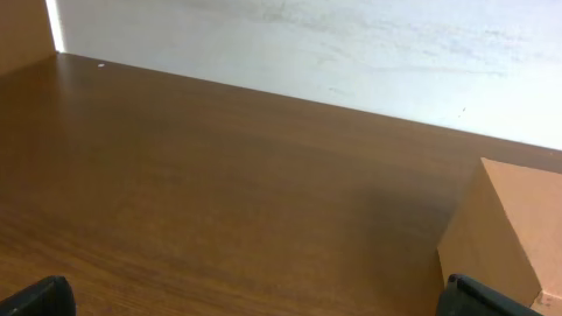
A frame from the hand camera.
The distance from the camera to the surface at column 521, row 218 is 0.243 m.
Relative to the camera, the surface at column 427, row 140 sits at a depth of 0.549 m.
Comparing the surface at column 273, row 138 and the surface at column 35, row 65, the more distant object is the surface at column 35, row 65.
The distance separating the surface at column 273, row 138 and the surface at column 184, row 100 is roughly 0.162 m.
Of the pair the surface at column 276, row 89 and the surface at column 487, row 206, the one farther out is the surface at column 276, row 89.
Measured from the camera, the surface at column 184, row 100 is 0.569 m away.
